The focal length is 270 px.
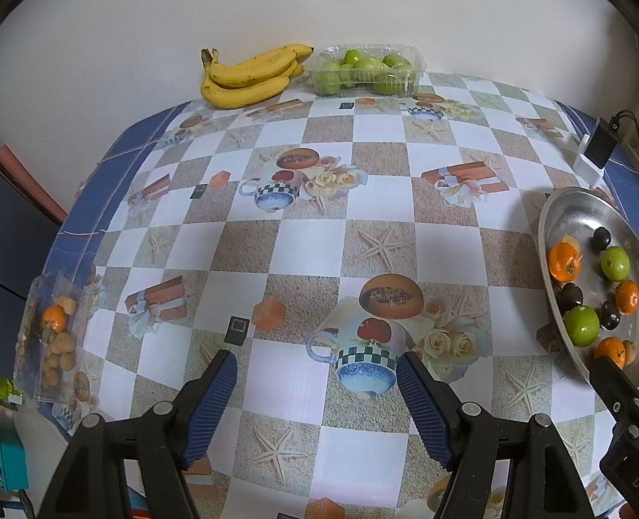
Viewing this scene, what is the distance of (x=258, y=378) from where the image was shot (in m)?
0.198

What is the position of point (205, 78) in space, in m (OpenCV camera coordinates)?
(-0.211, -0.350, 0.397)

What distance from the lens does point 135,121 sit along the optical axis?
21.78 inches

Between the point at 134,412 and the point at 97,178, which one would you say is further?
the point at 97,178

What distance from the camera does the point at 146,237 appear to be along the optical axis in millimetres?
305

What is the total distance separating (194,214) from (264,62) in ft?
0.998

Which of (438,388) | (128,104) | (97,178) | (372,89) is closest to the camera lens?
(438,388)

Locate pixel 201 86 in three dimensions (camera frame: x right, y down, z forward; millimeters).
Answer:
(-219, -334, 402)

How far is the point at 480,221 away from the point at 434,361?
0.146 m

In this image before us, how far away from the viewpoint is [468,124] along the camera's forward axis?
303mm

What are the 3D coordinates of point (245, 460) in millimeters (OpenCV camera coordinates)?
(-59, 159, 165)

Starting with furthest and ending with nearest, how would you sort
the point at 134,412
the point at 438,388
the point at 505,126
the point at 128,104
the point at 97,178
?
1. the point at 128,104
2. the point at 97,178
3. the point at 505,126
4. the point at 134,412
5. the point at 438,388

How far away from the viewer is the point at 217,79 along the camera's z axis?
387 mm

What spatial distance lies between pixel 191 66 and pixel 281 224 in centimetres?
49.7

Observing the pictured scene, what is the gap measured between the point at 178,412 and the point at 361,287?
0.178m

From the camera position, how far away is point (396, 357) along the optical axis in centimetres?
18.9

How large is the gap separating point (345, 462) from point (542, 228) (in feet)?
0.845

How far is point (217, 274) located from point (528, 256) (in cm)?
30.9

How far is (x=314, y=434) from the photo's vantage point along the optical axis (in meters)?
0.171

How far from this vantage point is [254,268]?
25.0 cm

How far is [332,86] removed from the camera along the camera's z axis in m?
0.367

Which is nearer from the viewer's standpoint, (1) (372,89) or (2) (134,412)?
(2) (134,412)

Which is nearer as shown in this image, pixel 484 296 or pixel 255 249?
pixel 484 296
